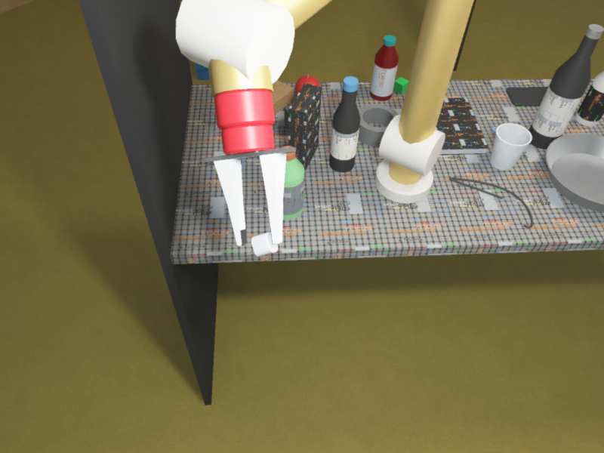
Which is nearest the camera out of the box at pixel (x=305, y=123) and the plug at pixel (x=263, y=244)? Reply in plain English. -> Between the box at pixel (x=305, y=123) and the plug at pixel (x=263, y=244), the one that comes first in depth is the plug.
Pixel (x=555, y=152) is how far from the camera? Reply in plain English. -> The camera is separated from pixel (x=555, y=152) by 125 cm.
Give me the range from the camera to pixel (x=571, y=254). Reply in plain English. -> The camera sees pixel (x=571, y=254) at a depth of 206 cm.
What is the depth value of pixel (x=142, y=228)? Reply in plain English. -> Pixel (x=142, y=228) appears at a camera distance of 209 cm.
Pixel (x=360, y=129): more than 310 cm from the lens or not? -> no
